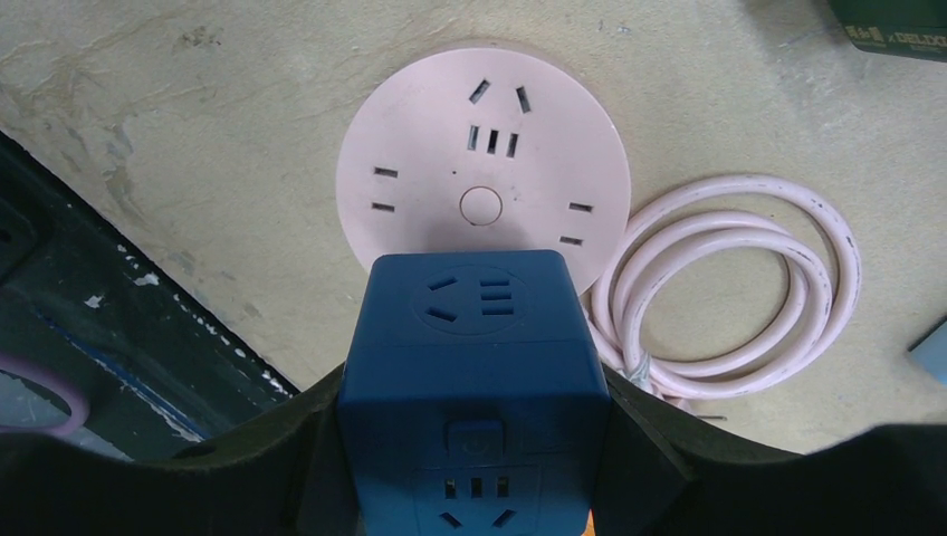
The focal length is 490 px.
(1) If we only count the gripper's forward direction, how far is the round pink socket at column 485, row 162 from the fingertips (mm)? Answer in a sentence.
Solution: Only counting the approach direction, the round pink socket at column 485, row 162 is forward of the fingertip plane by 52mm.
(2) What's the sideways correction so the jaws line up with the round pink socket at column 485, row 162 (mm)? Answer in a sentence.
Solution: The lateral move that lines the hand up with the round pink socket at column 485, row 162 is 3mm right.
